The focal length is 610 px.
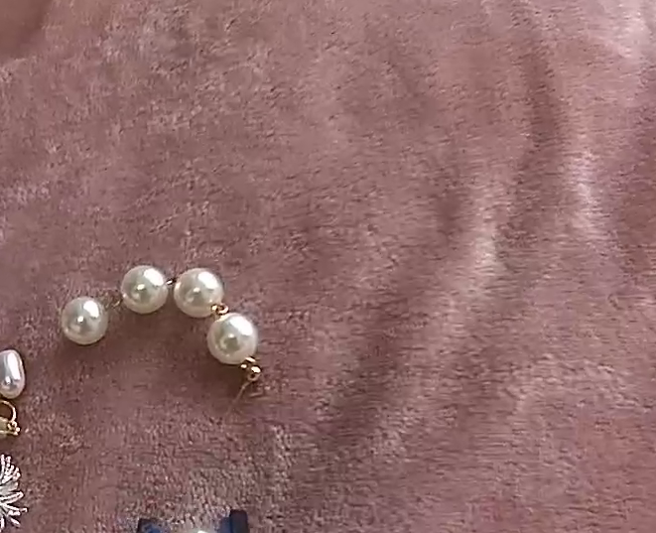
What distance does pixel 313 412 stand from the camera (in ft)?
0.441

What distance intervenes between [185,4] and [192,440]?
0.153m

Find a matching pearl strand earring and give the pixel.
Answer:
(199, 293)

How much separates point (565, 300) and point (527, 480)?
49 millimetres

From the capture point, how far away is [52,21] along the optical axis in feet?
0.653

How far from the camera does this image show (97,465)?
0.125m

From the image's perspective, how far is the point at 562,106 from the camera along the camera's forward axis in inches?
7.17

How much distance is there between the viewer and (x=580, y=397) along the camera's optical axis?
0.451ft

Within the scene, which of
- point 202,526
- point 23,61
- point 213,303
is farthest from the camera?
point 23,61

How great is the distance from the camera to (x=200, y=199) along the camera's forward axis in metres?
0.160

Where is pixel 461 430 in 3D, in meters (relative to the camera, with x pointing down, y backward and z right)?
(0.036, -0.133, 0.031)

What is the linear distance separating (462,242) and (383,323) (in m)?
0.032

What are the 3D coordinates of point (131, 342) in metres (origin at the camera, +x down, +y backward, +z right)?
(0.018, -0.140, -0.047)

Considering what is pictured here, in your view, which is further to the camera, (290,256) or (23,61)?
(23,61)

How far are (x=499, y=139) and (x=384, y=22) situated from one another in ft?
0.188

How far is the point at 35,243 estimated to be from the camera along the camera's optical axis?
0.505ft

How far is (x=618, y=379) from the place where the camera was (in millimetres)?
140

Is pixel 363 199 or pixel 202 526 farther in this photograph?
pixel 363 199
